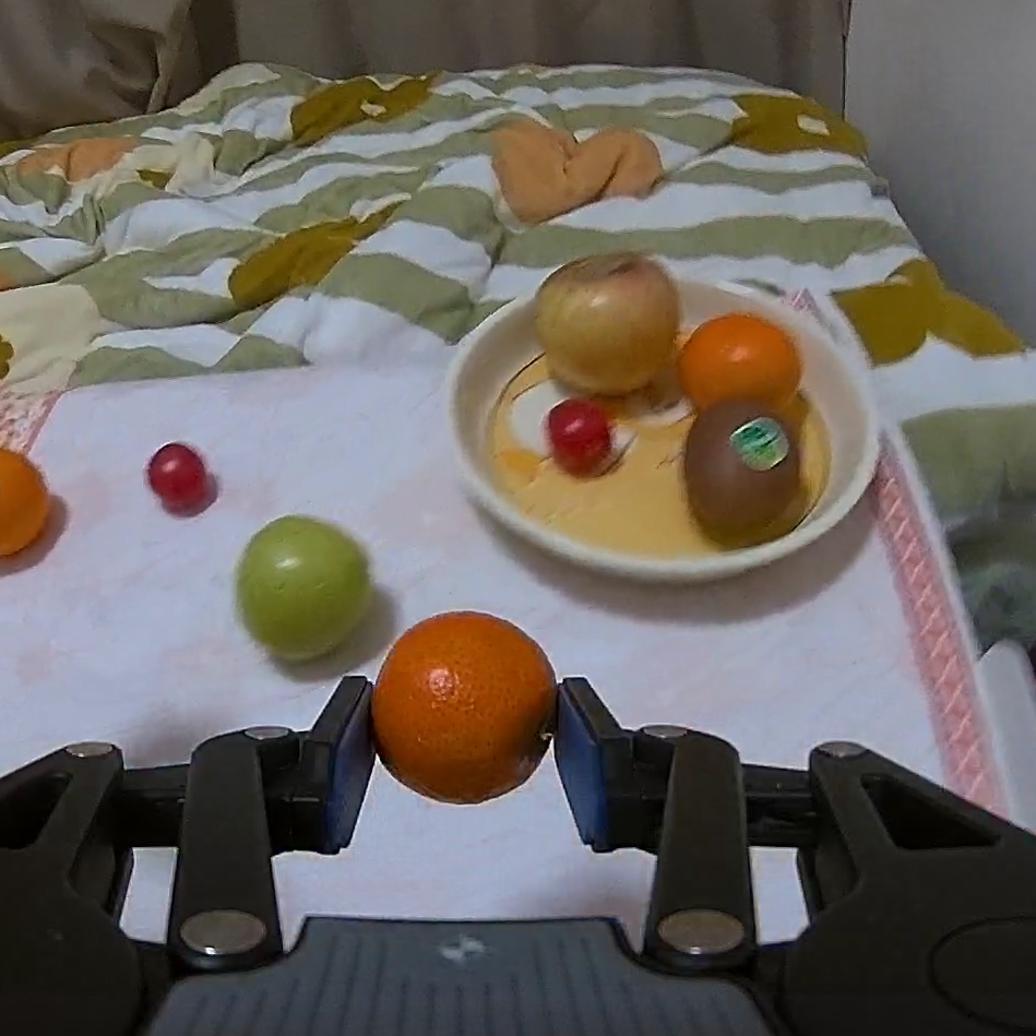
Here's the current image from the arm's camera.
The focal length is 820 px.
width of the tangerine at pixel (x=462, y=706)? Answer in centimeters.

2.7cm

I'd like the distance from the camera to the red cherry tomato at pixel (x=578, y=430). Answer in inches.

14.0in

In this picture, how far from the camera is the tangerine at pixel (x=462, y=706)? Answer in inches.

4.6in

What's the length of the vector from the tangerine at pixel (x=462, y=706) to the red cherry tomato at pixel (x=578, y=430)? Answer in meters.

0.251m

